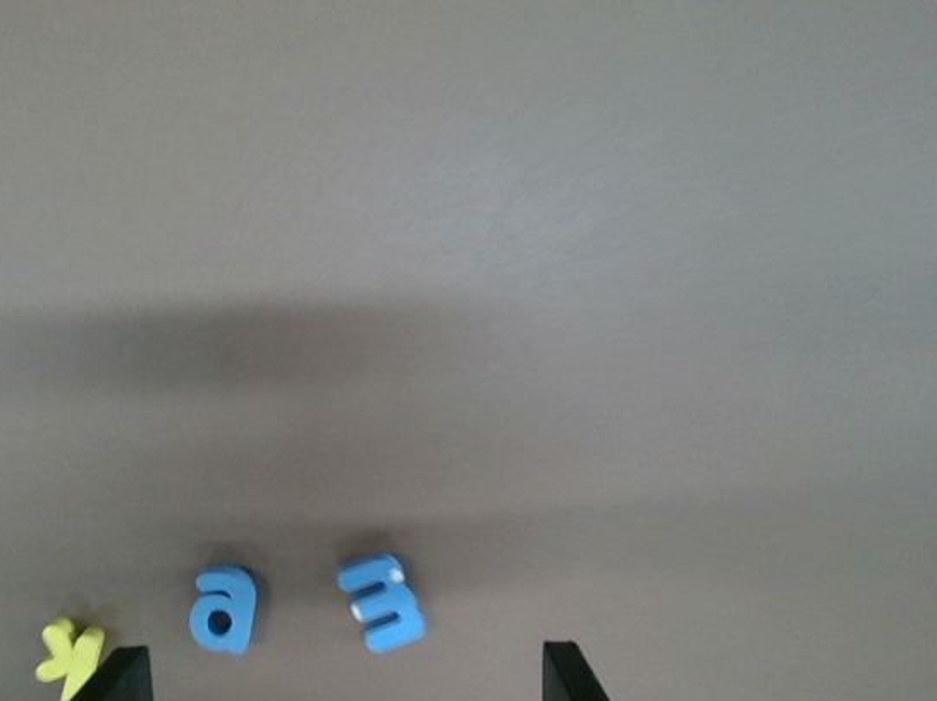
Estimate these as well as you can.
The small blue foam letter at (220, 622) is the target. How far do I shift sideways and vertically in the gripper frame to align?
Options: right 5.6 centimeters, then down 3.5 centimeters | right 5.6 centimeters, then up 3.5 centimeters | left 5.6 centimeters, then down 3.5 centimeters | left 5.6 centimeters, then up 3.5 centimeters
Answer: left 5.6 centimeters, then down 3.5 centimeters
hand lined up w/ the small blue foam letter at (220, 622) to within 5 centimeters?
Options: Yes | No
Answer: No
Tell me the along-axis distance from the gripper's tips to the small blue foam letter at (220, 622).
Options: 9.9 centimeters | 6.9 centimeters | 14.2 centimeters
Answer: 9.9 centimeters
